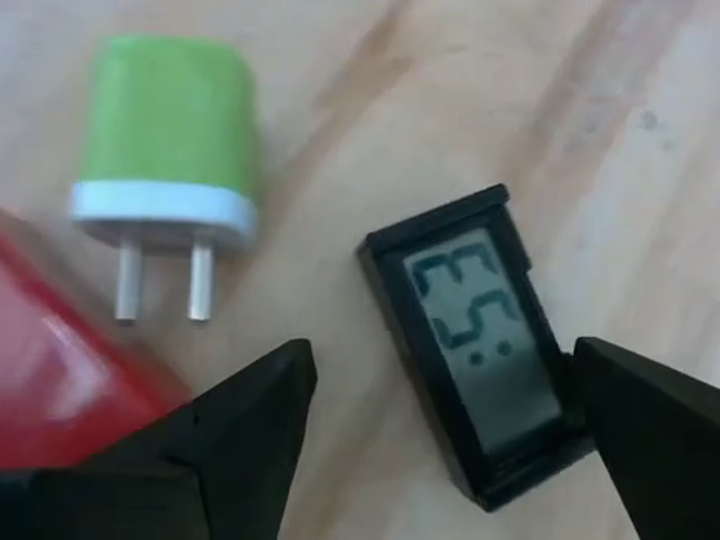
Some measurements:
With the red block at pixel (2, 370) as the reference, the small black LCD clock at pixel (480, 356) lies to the right in the picture.
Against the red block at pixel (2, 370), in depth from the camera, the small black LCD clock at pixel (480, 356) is farther.
